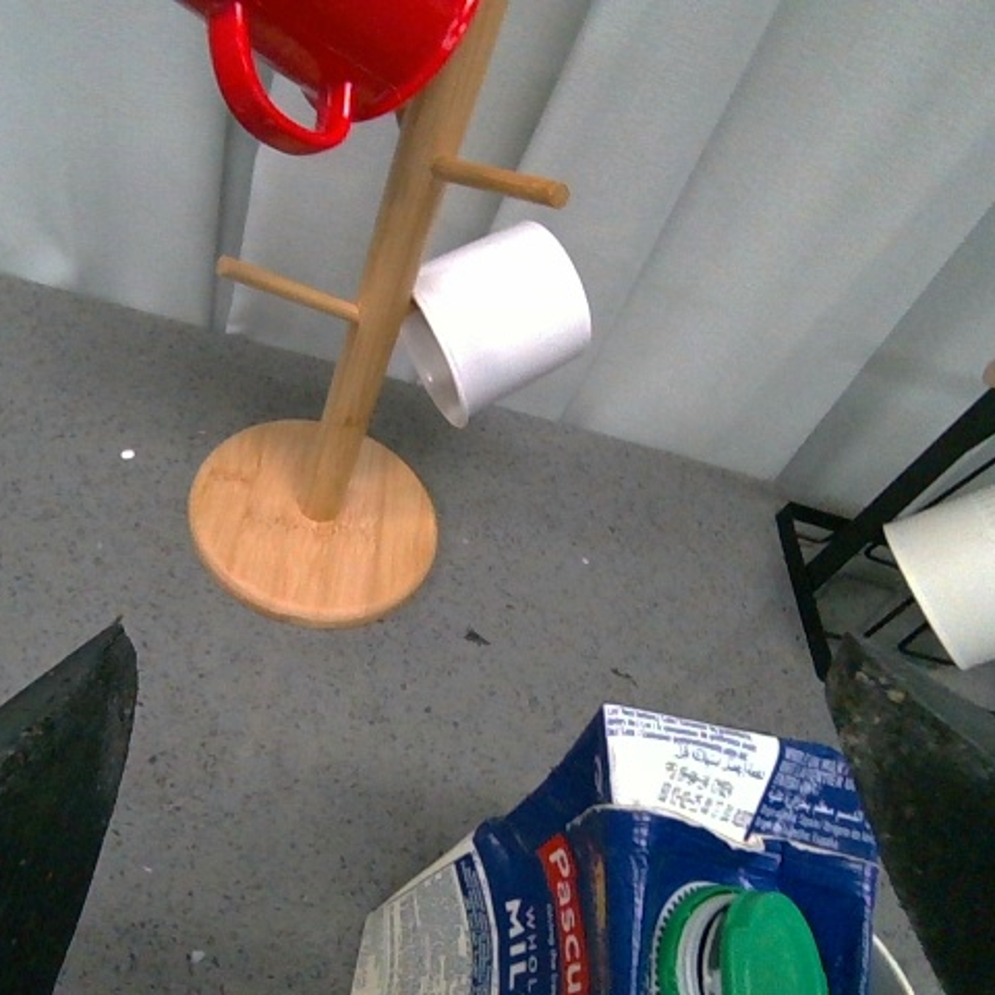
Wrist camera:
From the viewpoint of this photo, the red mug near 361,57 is 219 mm away.
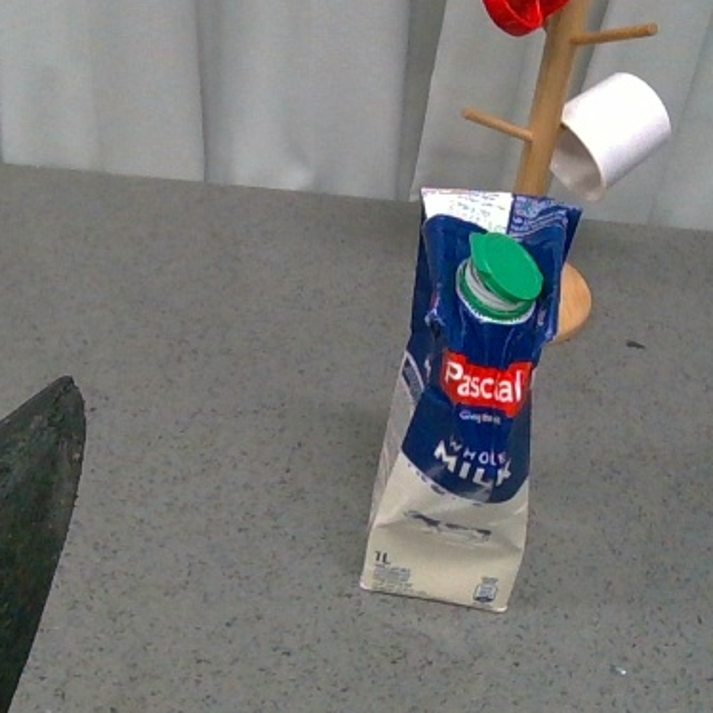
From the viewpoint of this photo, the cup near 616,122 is 516 mm away.
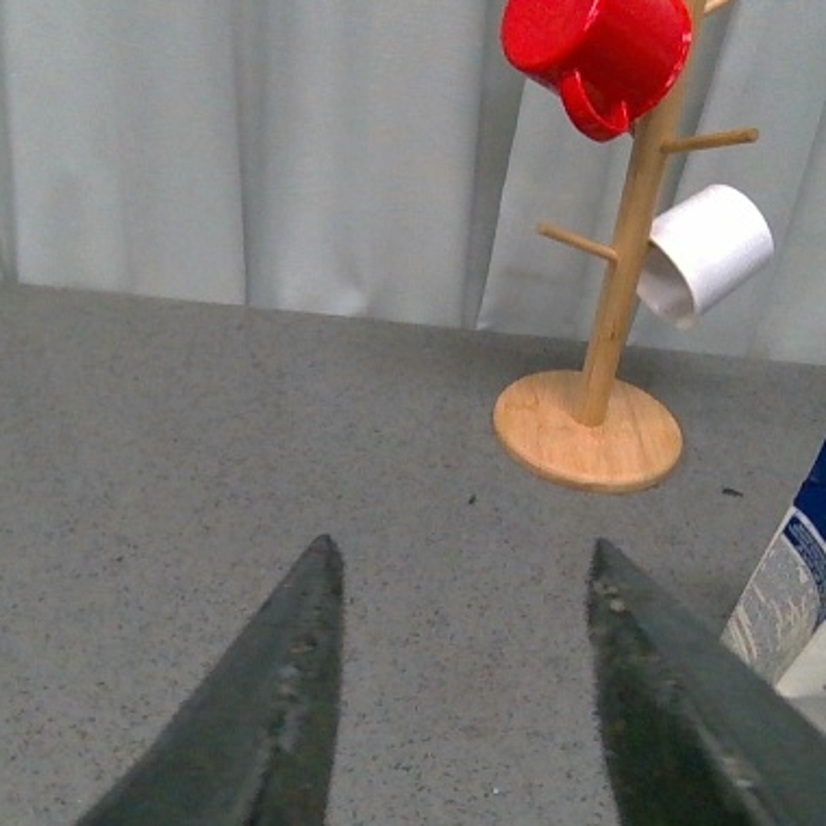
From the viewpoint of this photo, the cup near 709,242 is 520 mm away.
